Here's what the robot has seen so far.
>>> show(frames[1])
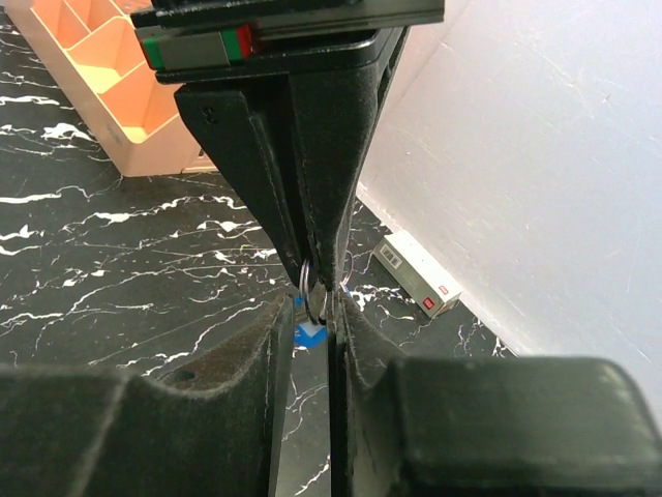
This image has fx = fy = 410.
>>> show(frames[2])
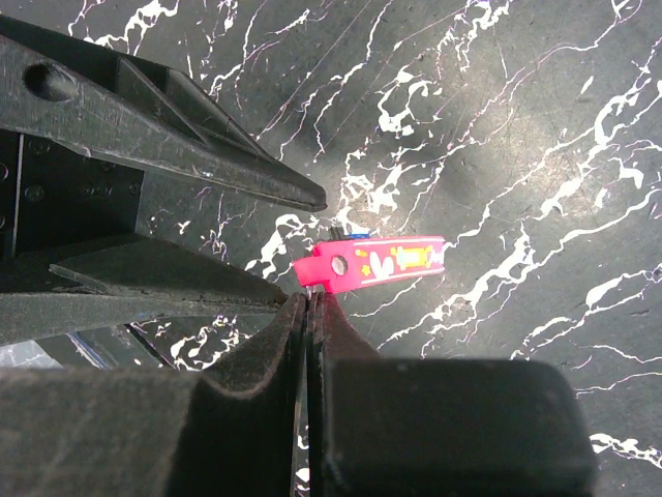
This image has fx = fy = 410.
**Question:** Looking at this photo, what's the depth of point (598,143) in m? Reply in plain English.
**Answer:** Point (598,143) sits about 0.246 m away.

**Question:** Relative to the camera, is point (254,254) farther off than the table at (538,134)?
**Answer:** yes

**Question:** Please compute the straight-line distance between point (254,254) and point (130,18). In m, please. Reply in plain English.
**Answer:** It comes to 0.203 m.

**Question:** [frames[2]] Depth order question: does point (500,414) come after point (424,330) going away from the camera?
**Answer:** no

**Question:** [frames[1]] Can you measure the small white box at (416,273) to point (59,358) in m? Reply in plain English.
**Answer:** The distance is about 0.371 m.

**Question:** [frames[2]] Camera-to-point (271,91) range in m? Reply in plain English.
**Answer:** Point (271,91) sits about 0.293 m away.

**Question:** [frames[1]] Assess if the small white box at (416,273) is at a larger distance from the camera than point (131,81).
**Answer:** yes

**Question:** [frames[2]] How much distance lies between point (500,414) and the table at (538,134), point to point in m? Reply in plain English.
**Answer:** They're about 0.265 m apart.

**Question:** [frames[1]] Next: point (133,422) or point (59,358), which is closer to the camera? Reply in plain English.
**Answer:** Point (133,422) is closer to the camera.

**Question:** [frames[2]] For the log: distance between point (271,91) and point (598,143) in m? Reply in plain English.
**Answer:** Close to 0.217 m.

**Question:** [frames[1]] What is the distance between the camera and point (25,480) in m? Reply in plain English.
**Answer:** Maybe 0.028 m.

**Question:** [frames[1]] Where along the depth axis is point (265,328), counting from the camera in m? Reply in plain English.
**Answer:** It's about 0.102 m away.

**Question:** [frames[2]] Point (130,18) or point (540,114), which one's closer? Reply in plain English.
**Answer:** Point (540,114), it seems.

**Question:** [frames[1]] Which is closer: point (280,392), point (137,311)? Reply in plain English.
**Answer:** It's point (280,392).

